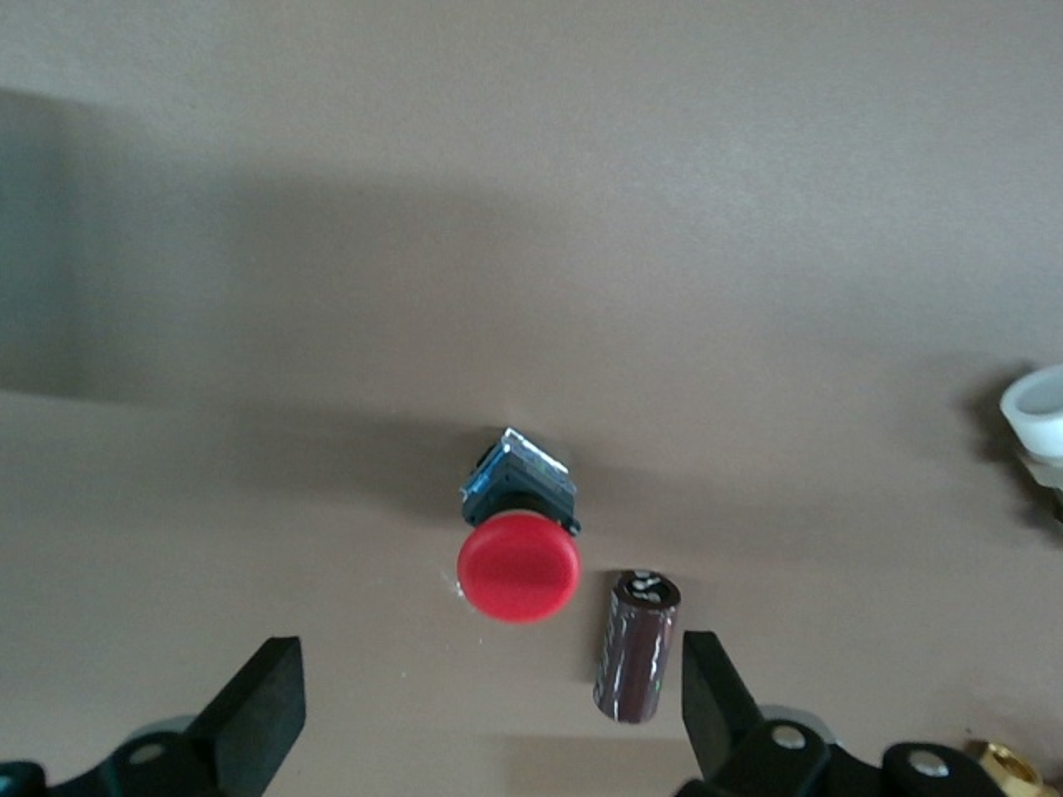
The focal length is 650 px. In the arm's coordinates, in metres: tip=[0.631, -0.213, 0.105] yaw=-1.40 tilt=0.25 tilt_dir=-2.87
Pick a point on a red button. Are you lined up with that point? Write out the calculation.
Red button: pixel (519, 563)
Where the gripper would land: (499, 574)
Error right in the image ≈ 0.007 m
Error up in the image ≈ 0.004 m
Image right, in the arm's axes = (cos(yaw), sin(yaw)) = (cos(-1.40), sin(-1.40)) = (0.170, -0.985)
Image up, in the arm's axes = (-sin(yaw), cos(yaw)) = (0.985, 0.170)
Move = error right * image right + error up * image up = 0.007 * (0.170, -0.985) + 0.004 * (0.985, 0.170) = (0.005, -0.006) m
Target = tip + move = (0.631, -0.213) + (0.005, -0.006) = (0.636, -0.219) m
Length of the move = sqrt(0.005^2 + (-0.006)^2) = 0.008 m
Lined up (within 0.02 m)? 0.008 < 0.02, so yes
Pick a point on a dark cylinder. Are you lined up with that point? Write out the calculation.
Dark cylinder: pixel (643, 605)
Where the gripper would land: (499, 574)
Error right in the image ≈ 0.056 m
Error up in the image ≈ -0.052 m
Image right, in the arm's axes = (cos(yaw), sin(yaw)) = (cos(-1.40), sin(-1.40)) = (0.170, -0.985)
Image up, in the arm's axes = (-sin(yaw), cos(yaw)) = (0.985, 0.170)
Move = error right * image right + error up * image up = 0.056 * (0.170, -0.985) + (-0.052) * (0.985, 0.170) = (-0.042, -0.064) m
Target = tip + move = (0.631, -0.213) + (-0.042, -0.064) = (0.589, -0.277) m
Length of the move = sqrt((-0.042)^2 + (-0.064)^2) = 0.077 m
Lined up (within 0.02 m)? 0.077 >= 0.02, so no
